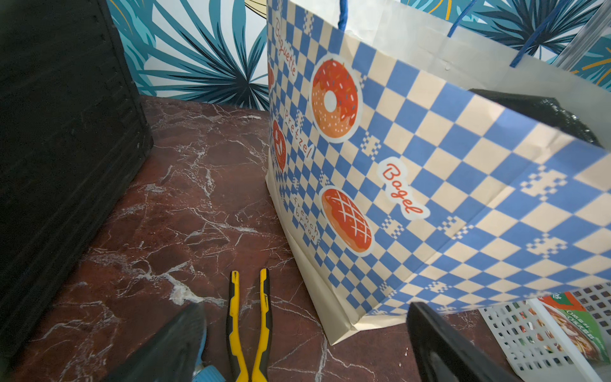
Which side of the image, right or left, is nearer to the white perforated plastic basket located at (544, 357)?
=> right
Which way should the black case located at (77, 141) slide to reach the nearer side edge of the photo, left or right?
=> left
